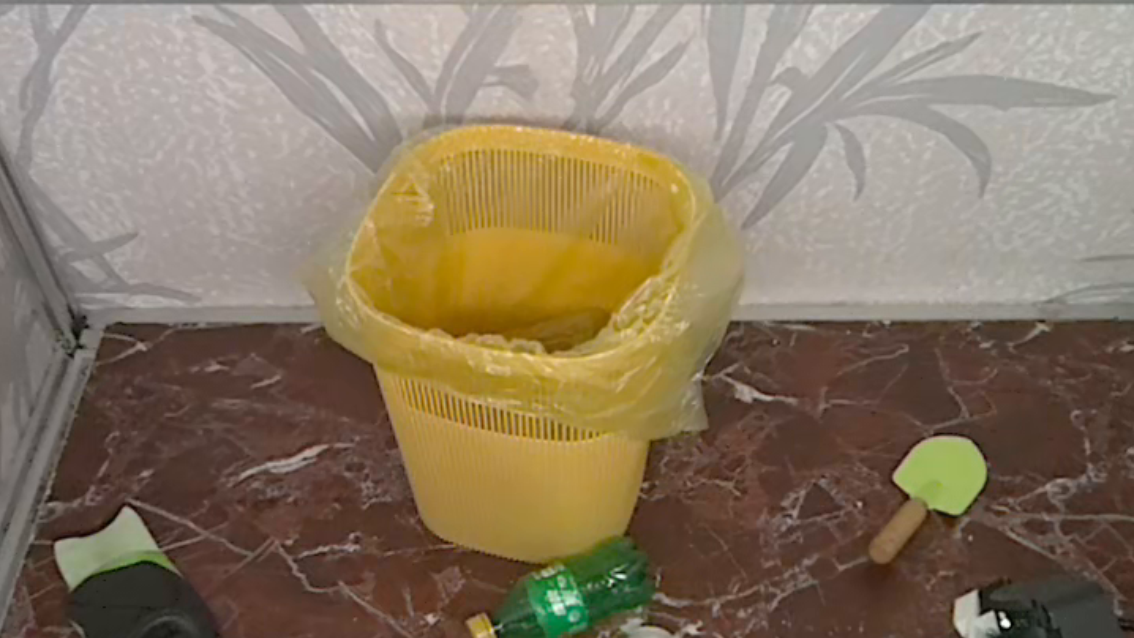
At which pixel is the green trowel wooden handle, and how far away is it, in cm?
(948, 472), 110.7 cm
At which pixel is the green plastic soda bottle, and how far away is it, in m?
(615, 580), 0.973 m
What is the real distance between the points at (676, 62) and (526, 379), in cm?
41.8
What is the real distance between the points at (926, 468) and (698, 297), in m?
0.404
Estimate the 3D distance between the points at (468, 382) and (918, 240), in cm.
62.7
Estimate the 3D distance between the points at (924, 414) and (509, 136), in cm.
50.5
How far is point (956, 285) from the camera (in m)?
1.276
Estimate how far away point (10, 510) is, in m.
1.138
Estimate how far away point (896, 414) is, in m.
1.163
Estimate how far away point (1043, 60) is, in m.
1.065
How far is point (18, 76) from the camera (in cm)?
105.8
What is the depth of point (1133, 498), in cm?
109.8
